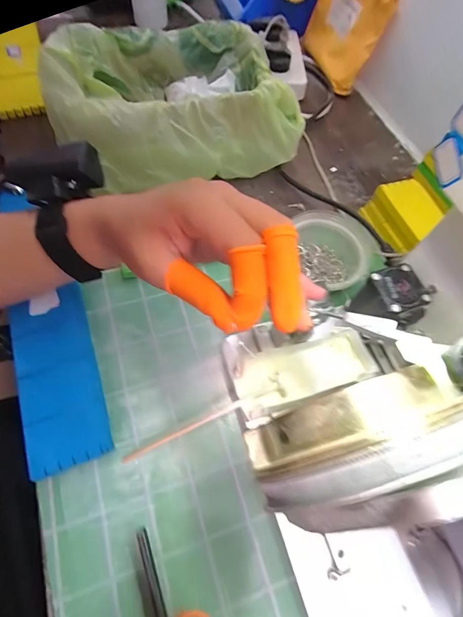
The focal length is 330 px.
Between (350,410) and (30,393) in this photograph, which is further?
(30,393)

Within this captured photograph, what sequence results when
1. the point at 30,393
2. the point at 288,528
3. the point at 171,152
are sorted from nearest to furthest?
the point at 288,528
the point at 30,393
the point at 171,152

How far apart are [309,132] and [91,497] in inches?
21.80

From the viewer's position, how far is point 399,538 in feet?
0.881

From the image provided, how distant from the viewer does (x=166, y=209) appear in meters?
0.194

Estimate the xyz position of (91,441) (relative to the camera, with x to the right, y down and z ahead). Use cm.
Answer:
(-11.8, 11.3, 27.9)

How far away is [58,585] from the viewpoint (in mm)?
253

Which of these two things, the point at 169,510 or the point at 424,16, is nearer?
the point at 169,510

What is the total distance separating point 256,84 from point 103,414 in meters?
0.396

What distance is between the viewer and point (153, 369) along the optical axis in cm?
33.7

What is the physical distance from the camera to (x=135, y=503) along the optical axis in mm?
282

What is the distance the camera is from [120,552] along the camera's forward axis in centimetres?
26.6

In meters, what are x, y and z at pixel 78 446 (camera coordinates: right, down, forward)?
(-0.129, 0.116, 0.277)

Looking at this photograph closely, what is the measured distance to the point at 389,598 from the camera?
25.1 cm

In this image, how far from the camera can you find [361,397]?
0.473 feet

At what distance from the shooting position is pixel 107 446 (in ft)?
0.925

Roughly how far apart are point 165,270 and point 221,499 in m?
0.213

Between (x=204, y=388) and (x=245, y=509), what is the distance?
0.112 m

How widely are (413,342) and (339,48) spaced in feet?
1.928

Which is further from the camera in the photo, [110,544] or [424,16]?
[424,16]

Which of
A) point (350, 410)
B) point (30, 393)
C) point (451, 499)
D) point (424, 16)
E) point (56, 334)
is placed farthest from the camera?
point (424, 16)

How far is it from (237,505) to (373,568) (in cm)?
11.3

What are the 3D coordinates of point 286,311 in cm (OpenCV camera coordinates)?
(3.1, 0.2, 18.1)
